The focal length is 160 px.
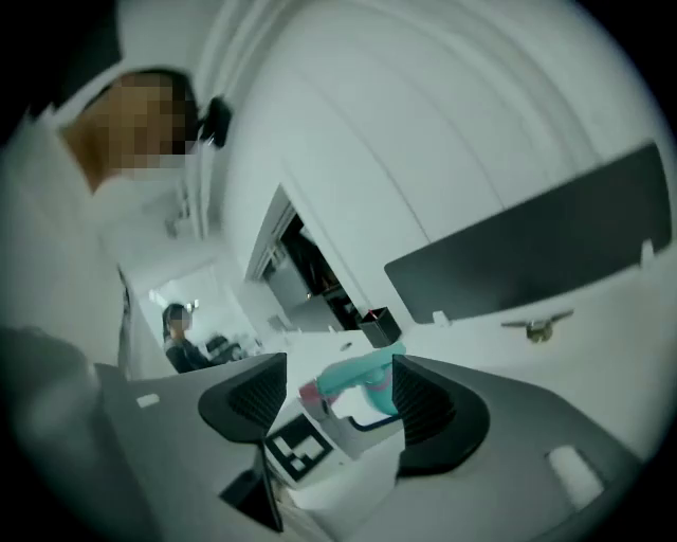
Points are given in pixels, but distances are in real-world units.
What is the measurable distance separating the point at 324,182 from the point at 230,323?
2.341m

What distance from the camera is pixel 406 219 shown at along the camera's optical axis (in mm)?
594

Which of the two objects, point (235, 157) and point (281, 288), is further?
point (281, 288)

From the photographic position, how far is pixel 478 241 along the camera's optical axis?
0.272 metres

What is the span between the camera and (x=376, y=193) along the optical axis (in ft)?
2.040

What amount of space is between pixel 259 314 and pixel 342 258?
198.6 centimetres

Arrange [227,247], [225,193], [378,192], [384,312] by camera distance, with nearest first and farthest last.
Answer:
[384,312] < [378,192] < [225,193] < [227,247]

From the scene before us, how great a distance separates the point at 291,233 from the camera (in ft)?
5.174

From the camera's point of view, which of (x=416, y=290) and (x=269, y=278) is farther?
(x=269, y=278)

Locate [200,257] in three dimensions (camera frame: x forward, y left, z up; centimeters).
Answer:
(199.9, 212.9, 20.9)

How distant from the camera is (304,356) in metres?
0.828

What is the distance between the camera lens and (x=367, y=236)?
0.737 meters

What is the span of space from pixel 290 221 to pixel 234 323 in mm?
1812

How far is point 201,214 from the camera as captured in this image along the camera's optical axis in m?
1.680

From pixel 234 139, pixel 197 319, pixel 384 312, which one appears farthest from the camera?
pixel 197 319

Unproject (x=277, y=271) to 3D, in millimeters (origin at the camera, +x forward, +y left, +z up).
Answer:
(2070, 827, -3)

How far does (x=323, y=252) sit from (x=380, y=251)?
0.340m

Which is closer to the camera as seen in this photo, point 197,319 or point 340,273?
point 340,273

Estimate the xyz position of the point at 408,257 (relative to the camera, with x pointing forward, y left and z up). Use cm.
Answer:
(40.3, -18.5, 3.6)

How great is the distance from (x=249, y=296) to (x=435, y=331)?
2493 mm

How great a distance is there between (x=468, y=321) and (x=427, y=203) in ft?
1.376

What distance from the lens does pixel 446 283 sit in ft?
1.188

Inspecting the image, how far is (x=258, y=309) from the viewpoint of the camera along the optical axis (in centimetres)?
228.1
